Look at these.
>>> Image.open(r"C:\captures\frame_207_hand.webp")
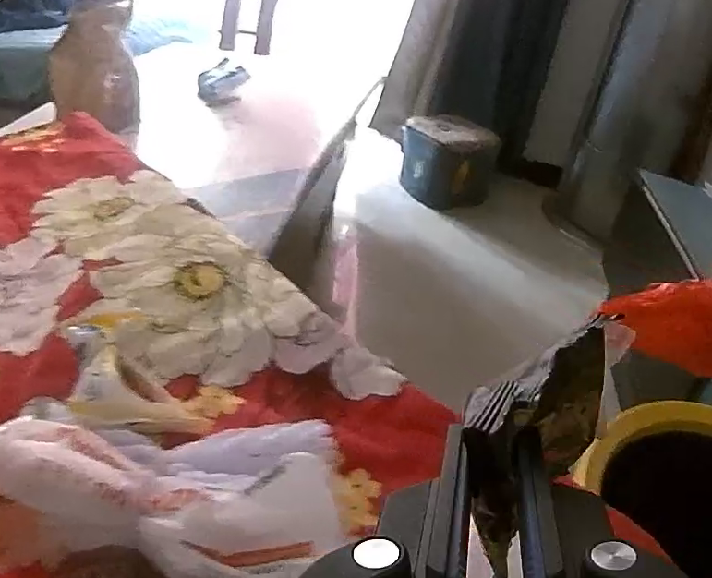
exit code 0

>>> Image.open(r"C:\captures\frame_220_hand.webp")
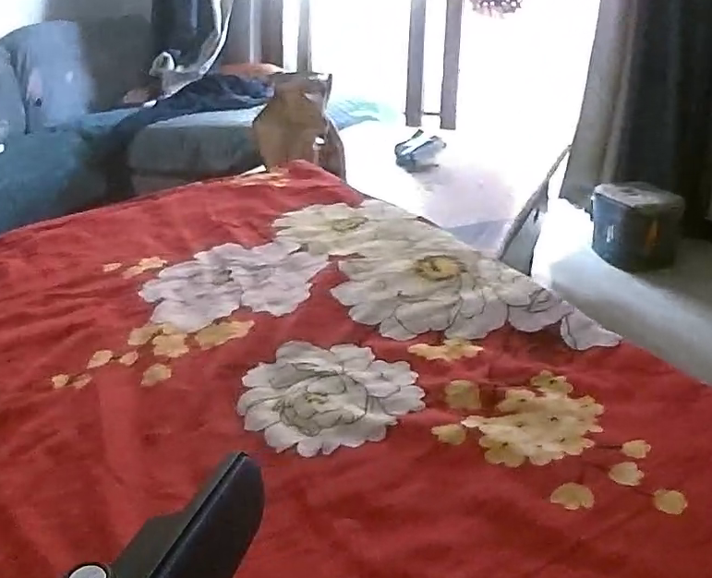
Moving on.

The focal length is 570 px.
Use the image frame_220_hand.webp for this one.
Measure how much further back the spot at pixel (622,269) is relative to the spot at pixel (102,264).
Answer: 124.4 cm
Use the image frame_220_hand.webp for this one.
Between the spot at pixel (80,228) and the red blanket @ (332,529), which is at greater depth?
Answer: The spot at pixel (80,228)
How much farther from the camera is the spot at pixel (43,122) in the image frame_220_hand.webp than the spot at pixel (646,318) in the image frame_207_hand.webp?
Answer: 217.6 cm
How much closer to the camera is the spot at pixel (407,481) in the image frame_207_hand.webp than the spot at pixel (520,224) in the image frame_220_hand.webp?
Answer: 76.8 cm
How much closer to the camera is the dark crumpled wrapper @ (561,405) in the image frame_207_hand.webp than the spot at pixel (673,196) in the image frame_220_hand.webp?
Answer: 160.5 cm
